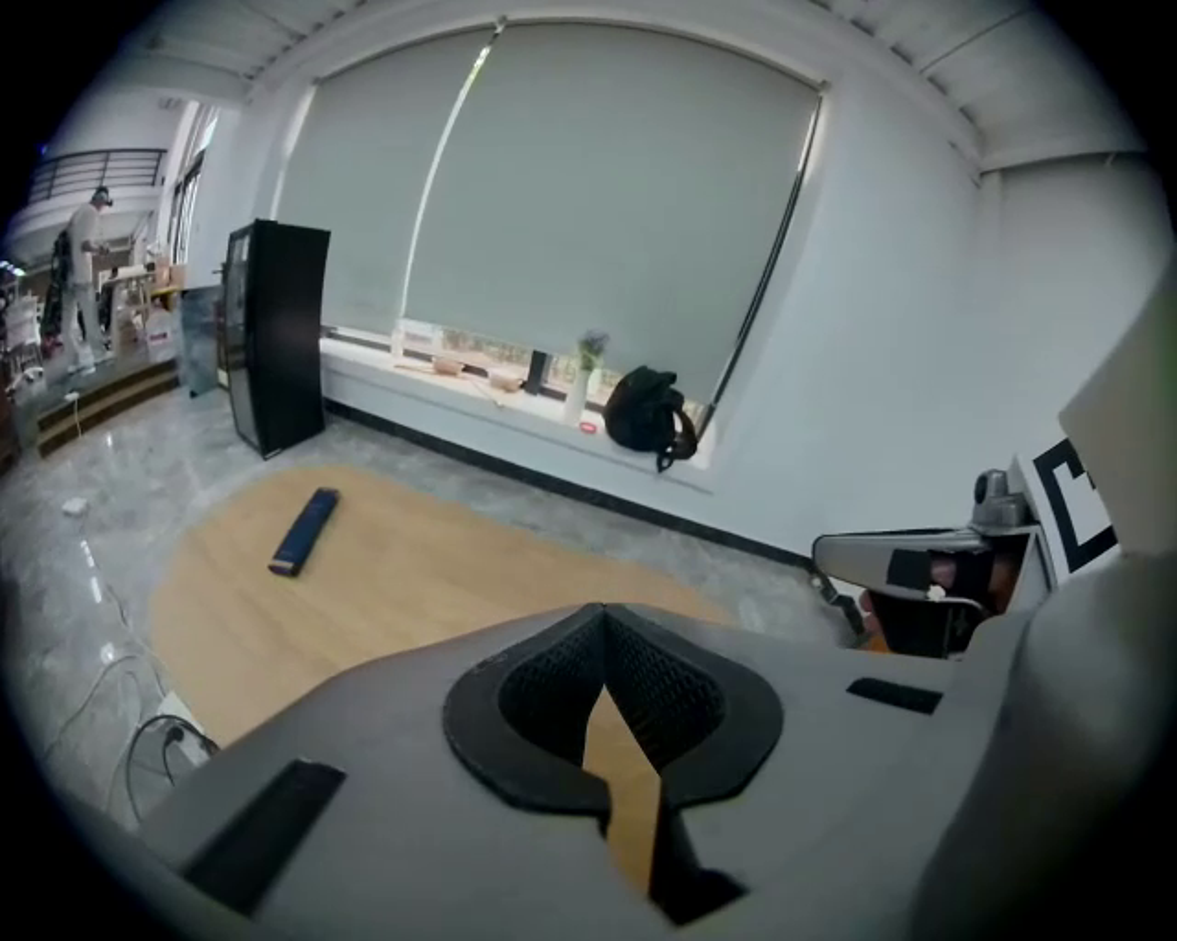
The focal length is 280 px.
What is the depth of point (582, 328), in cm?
119.9
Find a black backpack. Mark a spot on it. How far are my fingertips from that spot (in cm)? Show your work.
Where the fingertips would meet: pixel (615, 596), depth ≈ 11.0 cm
Black backpack: pixel (644, 407), depth ≈ 106.5 cm
Forward = object depth - fingertip depth = 106.5 - 11.0 = 95.5 cm
Right of the fingertips ≈ 18.1 cm
Down from the fingertips ≈ -29.8 cm
Total distance = sqrt(forward^2 + right^2 + down^2) = sqrt(95.5^2 + 18.1^2 + (-29.8)^2) = 101.7 cm
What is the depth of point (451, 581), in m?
0.35
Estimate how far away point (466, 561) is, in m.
0.39
